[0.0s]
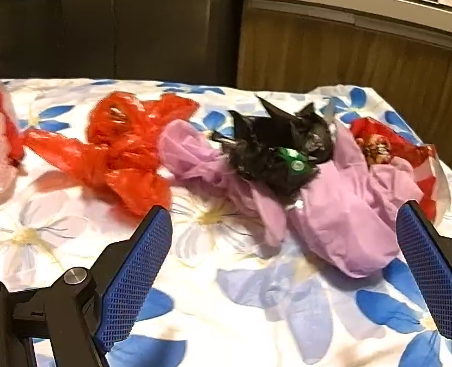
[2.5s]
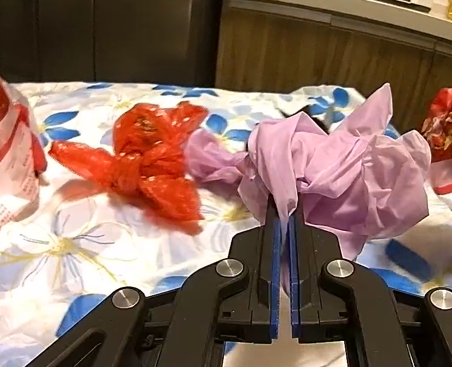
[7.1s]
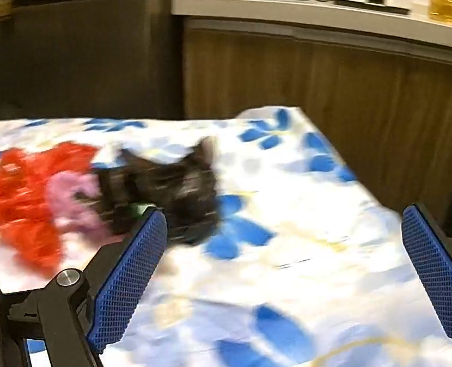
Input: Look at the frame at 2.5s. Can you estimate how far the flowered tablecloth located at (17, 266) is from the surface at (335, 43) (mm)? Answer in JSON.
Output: {"result_mm": 856}
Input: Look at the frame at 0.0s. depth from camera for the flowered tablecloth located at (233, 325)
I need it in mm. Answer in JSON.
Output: {"result_mm": 168}
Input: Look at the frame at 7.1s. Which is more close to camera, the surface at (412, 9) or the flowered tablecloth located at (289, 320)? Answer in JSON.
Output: {"result": "flowered tablecloth located at (289, 320)"}
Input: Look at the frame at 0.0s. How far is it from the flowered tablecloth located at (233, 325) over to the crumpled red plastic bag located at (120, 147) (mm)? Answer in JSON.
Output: {"result_mm": 133}
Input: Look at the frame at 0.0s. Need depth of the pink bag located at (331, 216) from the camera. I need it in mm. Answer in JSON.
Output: {"result_mm": 179}
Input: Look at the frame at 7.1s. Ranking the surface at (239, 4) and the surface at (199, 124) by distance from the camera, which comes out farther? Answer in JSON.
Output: {"result": "surface at (239, 4)"}
